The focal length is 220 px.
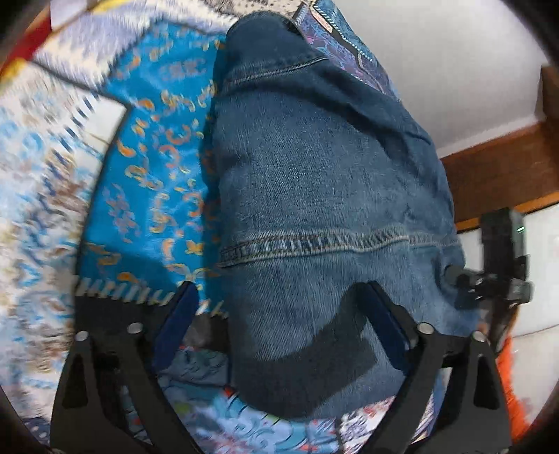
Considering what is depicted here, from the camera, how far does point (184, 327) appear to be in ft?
0.28

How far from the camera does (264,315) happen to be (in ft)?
0.32

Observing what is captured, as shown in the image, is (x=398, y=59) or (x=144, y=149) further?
(x=398, y=59)

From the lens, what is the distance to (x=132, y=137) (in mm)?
119

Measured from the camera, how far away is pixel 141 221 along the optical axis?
122 mm

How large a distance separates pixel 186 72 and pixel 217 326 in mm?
204

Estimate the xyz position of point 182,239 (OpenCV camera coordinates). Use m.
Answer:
(-0.067, 0.010, 0.138)

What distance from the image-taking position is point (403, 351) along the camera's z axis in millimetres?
61

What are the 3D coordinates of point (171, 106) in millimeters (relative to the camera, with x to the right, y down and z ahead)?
(-87, -95, 137)

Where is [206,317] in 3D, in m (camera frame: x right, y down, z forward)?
(-0.051, 0.064, 0.133)

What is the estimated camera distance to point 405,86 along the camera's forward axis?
3.694 ft

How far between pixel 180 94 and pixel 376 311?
0.20 m

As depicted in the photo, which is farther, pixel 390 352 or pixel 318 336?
pixel 318 336

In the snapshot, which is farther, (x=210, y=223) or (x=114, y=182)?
(x=210, y=223)

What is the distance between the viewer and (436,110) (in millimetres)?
1243

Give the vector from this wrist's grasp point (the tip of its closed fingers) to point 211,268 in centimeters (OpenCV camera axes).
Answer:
(-4.8, -0.4, 1.4)

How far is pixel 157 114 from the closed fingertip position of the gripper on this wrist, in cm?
15.4

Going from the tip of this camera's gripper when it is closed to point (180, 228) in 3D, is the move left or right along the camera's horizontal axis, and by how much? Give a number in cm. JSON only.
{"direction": "left", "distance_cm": 6.9}

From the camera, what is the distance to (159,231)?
129 mm

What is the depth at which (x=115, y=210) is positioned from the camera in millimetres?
111

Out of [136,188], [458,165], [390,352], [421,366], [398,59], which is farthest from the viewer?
[458,165]

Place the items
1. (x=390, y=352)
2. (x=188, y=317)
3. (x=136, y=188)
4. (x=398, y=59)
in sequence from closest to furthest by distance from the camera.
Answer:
(x=390, y=352) → (x=188, y=317) → (x=136, y=188) → (x=398, y=59)

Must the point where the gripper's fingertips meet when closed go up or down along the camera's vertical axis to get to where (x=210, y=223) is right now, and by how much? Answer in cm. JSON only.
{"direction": "up", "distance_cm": 3.6}

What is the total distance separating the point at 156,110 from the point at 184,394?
0.21m

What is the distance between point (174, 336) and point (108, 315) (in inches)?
2.73

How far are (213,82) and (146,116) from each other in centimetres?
6.9

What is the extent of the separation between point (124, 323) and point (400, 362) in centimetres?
15.3
